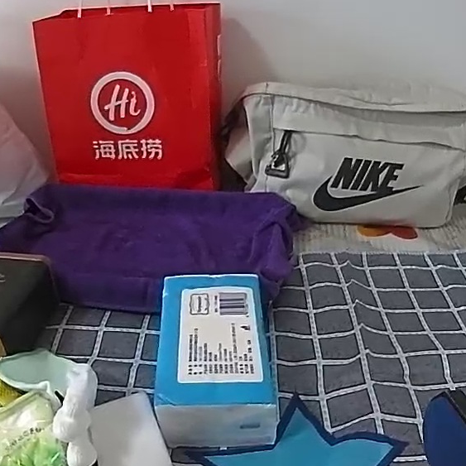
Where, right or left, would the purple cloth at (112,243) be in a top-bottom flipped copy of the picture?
left

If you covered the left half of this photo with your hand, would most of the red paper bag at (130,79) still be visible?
no

